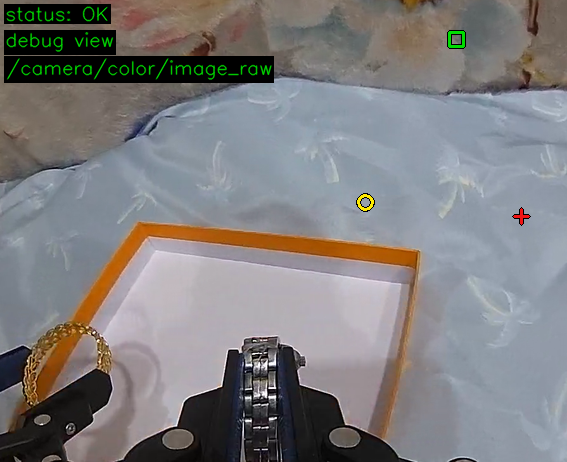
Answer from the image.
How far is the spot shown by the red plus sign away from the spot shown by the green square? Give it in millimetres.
154 mm
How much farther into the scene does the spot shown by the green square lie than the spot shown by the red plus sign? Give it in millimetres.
45 mm
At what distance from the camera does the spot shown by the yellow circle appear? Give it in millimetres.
262 mm
